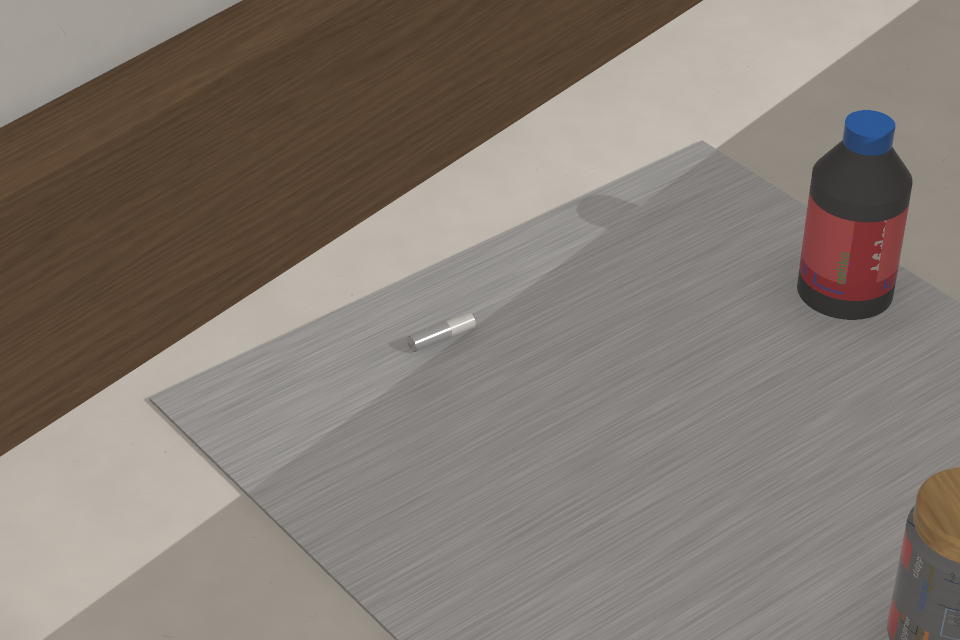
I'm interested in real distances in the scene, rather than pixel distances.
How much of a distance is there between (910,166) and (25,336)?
4.341ft

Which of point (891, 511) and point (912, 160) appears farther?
point (912, 160)

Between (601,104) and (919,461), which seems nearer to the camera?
(919,461)

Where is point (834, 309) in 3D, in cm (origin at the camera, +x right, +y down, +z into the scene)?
(22.1, -0.7, 128.3)

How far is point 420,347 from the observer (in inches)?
49.30

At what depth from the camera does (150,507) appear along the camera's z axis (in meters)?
1.151

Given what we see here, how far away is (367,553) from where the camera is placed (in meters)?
1.120

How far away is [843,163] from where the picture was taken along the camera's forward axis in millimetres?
1236

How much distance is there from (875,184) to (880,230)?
0.031m

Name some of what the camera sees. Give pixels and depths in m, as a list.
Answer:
- battery (441, 332): 1.258 m

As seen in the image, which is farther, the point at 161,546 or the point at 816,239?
the point at 816,239

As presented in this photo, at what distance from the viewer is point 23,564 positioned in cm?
111.5

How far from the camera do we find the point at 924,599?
102.3 centimetres

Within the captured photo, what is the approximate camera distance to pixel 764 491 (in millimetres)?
1162

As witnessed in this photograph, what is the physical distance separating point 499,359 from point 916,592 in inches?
12.80

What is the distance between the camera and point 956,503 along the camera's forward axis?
1014 millimetres

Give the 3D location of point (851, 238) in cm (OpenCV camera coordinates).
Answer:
(22.5, -4.9, 124.8)

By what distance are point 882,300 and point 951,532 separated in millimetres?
310
